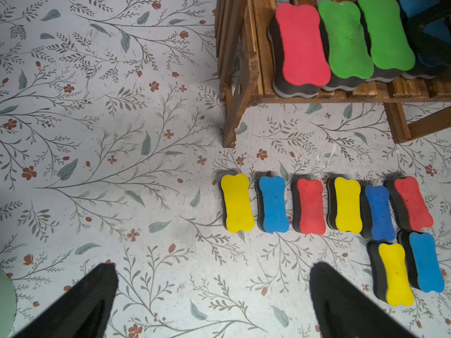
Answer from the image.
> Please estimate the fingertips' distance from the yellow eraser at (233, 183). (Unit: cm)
19cm.
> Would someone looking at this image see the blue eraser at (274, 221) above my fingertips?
Yes.
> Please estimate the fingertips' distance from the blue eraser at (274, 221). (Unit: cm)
20cm.
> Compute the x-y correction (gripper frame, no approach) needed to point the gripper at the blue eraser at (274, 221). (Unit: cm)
9cm to the right, then 11cm down.
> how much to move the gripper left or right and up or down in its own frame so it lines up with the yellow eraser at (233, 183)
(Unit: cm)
3cm to the right, then 7cm down.
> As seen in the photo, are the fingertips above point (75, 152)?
No.
